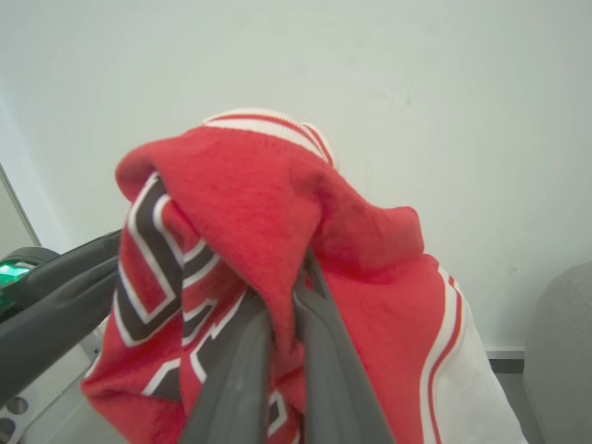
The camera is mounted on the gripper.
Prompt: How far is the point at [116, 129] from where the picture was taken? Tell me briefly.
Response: 66.9cm.

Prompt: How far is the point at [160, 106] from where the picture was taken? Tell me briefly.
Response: 62.1cm.

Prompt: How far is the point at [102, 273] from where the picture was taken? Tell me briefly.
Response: 11.3cm.

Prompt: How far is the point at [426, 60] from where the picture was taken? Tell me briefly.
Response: 46.6cm.

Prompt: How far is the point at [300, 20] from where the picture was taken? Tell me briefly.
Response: 49.3cm.

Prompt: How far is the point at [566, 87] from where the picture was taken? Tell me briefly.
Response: 42.7cm.

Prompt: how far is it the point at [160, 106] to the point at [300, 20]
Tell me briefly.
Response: The distance is about 32.7cm.

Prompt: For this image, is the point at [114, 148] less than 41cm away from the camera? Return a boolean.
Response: False

